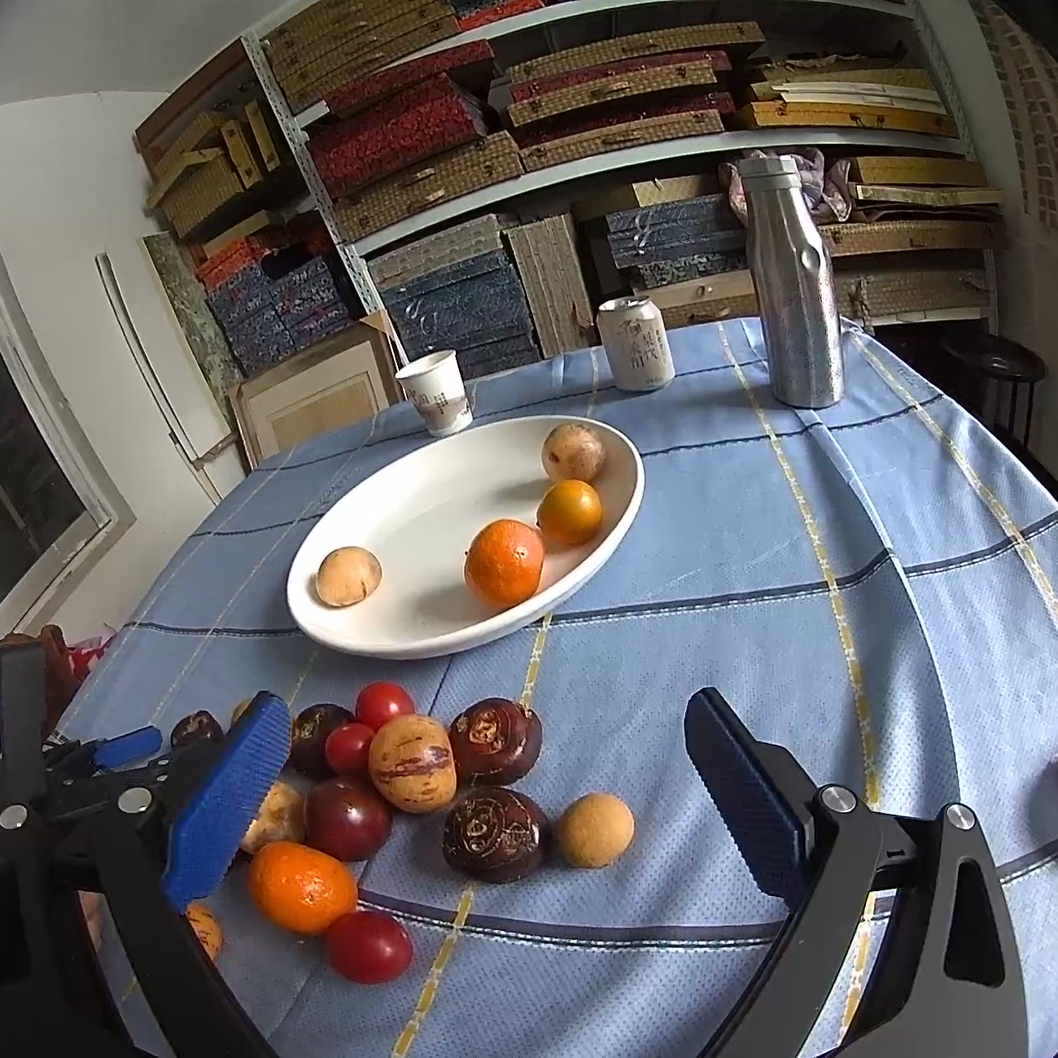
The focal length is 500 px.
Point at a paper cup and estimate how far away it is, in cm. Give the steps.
Pixel: (435, 393)
Edge pixels: (412, 405), (464, 385)
Apparent size = √((464 − 412)² + (405 − 385)²) = 56 px
Real size ≈ 6.1 cm
Depth = focal length × real size ÷ apparent size = 500 × 6.1 ÷ 56 = 54.5 cm
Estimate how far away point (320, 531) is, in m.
0.388
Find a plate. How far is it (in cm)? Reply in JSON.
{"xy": [422, 521], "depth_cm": 39.9}
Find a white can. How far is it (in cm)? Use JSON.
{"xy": [636, 343], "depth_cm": 43.3}
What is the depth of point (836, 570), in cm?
21.8
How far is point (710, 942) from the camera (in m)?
0.119
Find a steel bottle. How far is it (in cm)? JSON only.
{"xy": [797, 285], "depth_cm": 29.1}
